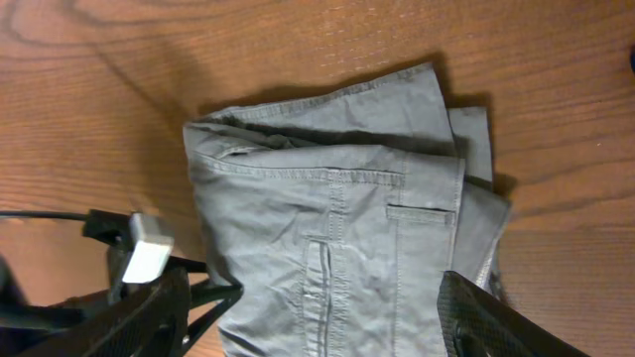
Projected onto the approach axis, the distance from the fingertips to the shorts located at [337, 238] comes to 0.152 meters.
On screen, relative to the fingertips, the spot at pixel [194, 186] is higher.
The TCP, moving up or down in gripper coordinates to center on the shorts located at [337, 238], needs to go 0.087 meters down.
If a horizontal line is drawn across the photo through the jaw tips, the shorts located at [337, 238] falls above it.
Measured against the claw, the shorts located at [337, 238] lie right.
